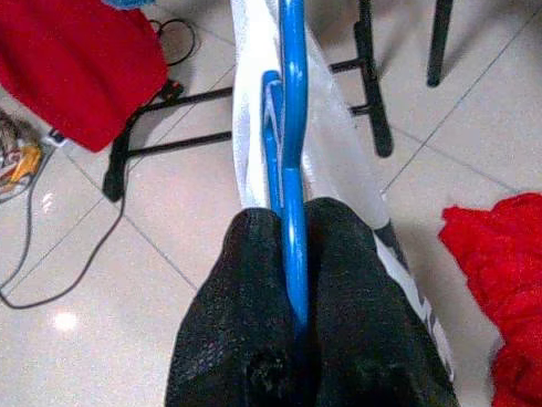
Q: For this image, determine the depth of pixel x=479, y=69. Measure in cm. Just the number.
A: 95.8
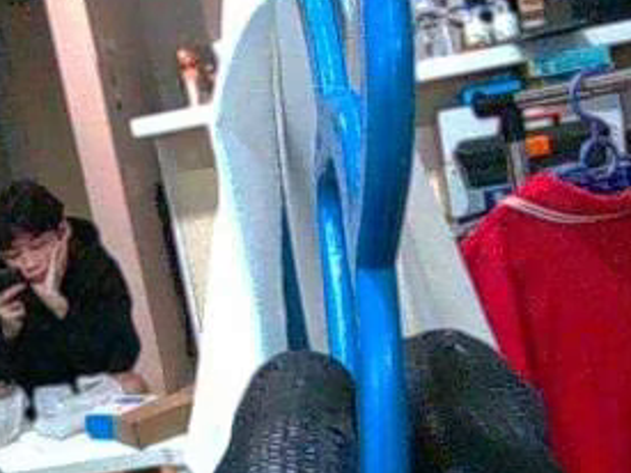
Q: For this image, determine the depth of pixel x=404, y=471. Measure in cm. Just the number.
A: 7.0
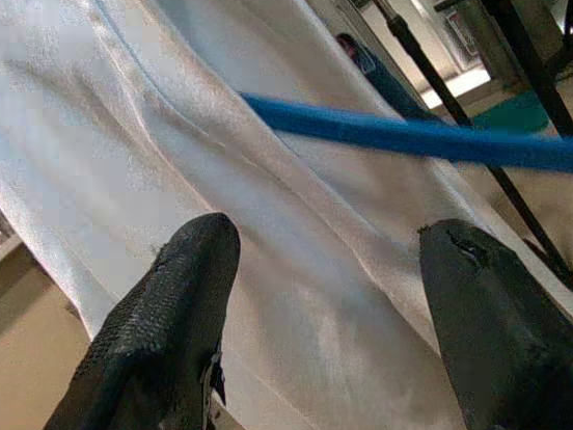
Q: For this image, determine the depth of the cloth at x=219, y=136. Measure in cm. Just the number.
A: 11.1
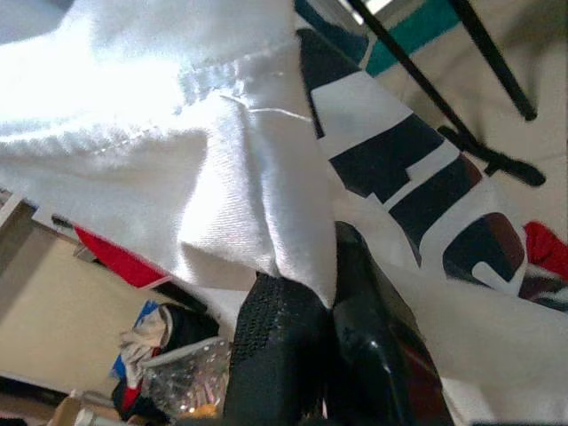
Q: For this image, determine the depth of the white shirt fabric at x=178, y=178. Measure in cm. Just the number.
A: 7.1
